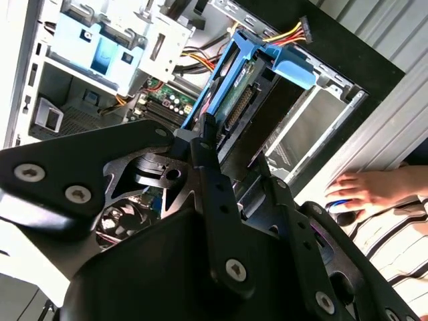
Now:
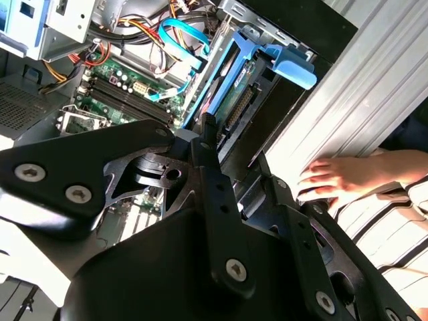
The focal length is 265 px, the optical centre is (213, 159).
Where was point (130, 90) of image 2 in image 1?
[181, 112]
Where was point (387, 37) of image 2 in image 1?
[415, 65]
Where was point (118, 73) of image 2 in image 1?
[171, 97]
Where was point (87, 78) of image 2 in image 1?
[143, 102]
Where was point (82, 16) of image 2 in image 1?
[170, 61]
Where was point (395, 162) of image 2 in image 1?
[418, 176]
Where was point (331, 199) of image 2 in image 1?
[358, 211]
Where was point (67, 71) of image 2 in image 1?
hidden
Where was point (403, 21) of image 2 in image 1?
out of view
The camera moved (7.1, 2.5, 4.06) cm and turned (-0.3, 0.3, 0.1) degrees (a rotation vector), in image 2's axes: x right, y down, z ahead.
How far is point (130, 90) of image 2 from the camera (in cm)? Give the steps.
In image 1: (181, 112)
Lens distortion: small
With the camera's turn undone = (181, 112) rotated by (0.3, -0.3, -0.1) degrees = (179, 111)
Parallax in x = 179 − 130 = 49 px
Pixels from centre = 179 − 213 = -34 px
Depth = (focal length × move right − pixels from centre × move ahead) / parallax = (265 × 7.1 − (-34) × 4.06) / 49 = (1881.5 − (-138.04)) / 49 = 2019.54 / 49 = 41.2 cm
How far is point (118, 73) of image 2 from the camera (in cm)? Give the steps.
In image 1: (171, 97)
Lens distortion: small
With the camera's turn undone = (171, 97) rotated by (0.3, -0.3, -0.1) degrees = (169, 96)
Parallax in x = 169 − 118 = 51 px
Pixels from centre = 169 − 213 = -44 px
Depth = (focal length × move right − pixels from centre × move ahead) / parallax = (265 × 7.1 − (-44) × 4.06) / 51 = (1881.5 − (-178.64)) / 51 = 2060.14 / 51 = 40.4 cm
